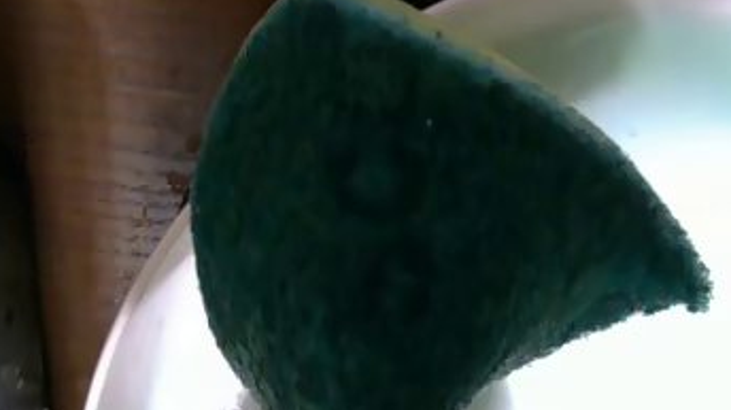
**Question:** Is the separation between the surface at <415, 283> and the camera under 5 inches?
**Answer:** Yep

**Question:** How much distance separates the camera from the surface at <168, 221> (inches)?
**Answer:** 5 inches

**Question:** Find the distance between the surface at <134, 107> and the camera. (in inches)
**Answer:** 5 inches

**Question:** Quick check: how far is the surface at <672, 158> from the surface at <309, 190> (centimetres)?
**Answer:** 8 centimetres

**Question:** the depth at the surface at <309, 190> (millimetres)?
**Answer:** 69 millimetres

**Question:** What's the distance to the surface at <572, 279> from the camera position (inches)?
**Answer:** 3 inches

